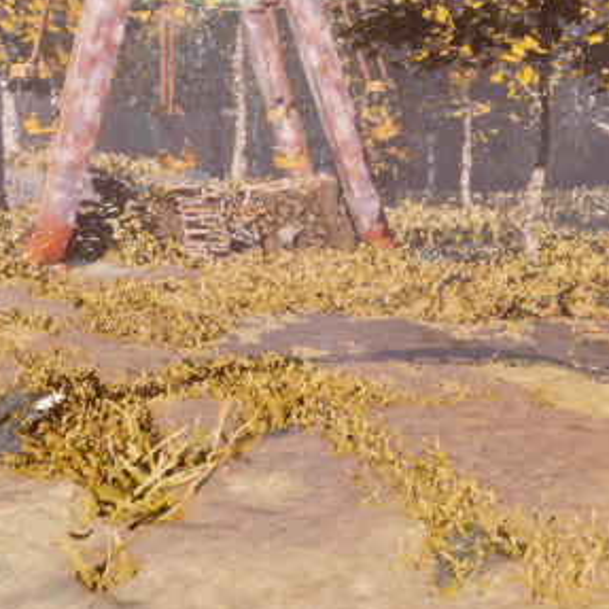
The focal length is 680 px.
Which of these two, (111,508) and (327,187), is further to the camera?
(327,187)

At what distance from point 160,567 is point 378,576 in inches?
87.5

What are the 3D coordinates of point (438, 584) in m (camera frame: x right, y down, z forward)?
(1.34, 2.81, 6.32)

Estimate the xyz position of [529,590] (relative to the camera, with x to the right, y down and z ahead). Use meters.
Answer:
(2.22, 2.82, 6.11)

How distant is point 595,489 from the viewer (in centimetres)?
850

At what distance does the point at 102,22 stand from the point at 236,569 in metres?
26.7

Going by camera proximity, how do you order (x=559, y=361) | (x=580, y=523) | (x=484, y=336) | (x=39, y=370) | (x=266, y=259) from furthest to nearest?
(x=266, y=259) → (x=484, y=336) → (x=559, y=361) → (x=39, y=370) → (x=580, y=523)

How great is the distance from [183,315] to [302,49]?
58.3 ft

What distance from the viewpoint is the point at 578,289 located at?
2448 cm

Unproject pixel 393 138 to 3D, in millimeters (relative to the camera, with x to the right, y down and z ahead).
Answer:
(7641, -12955, 58613)

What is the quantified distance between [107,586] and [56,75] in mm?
46093

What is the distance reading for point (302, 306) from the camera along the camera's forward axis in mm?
24019

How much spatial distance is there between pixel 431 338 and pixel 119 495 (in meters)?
13.6

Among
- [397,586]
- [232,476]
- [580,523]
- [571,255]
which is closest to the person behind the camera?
[397,586]

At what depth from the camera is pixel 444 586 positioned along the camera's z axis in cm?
627

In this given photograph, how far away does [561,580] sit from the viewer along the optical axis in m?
6.28

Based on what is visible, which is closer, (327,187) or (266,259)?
(266,259)

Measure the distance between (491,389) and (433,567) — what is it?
6773mm

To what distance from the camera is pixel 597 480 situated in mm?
8755

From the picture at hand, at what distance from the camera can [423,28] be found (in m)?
23.7

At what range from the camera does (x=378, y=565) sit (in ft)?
22.1

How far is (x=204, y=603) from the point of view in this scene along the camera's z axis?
6.16 metres

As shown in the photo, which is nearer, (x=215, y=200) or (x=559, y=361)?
(x=559, y=361)
